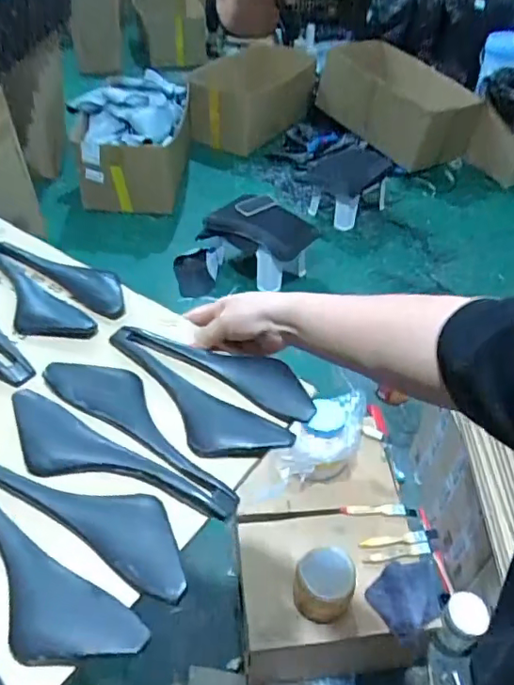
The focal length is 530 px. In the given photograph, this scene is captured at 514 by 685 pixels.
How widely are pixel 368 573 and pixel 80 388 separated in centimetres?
77.0

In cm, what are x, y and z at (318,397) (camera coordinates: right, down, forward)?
(13.7, 12.2, 118.9)

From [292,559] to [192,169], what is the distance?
2.173 meters

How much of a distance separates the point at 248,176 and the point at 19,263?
2258 millimetres

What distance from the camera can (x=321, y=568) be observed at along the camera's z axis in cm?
93.5

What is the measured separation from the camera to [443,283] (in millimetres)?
2339

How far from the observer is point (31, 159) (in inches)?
95.05

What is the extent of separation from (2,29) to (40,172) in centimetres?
68.9

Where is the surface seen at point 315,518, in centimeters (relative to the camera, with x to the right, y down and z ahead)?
(12.2, 36.7, 111.1)

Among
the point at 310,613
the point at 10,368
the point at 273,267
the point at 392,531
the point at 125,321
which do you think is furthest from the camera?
the point at 273,267

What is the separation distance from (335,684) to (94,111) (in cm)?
225.1

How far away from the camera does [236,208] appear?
206.0 cm

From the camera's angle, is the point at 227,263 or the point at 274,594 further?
the point at 227,263

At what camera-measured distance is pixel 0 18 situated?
1811mm

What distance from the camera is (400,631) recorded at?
97.7 cm

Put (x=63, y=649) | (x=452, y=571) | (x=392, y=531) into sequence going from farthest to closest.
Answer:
(x=452, y=571), (x=392, y=531), (x=63, y=649)

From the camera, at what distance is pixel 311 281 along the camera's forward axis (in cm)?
224.9

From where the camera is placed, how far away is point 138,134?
2184 millimetres

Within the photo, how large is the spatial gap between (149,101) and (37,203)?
2.229ft

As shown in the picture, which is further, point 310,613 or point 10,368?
point 310,613

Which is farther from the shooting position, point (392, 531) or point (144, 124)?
point (144, 124)

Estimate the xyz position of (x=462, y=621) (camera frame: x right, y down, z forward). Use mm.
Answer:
(414, 562, 1076)

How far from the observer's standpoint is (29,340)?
0.571 metres
